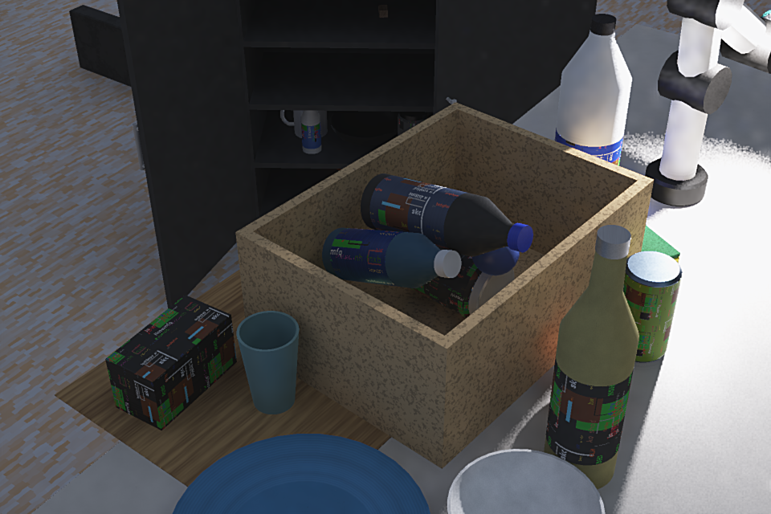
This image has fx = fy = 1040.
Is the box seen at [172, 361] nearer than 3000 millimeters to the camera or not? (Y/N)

Y

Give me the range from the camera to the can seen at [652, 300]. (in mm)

1183 millimeters

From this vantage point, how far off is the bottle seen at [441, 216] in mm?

1162 millimeters

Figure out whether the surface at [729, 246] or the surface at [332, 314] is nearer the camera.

The surface at [332, 314]

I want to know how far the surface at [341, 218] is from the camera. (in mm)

1289 millimeters

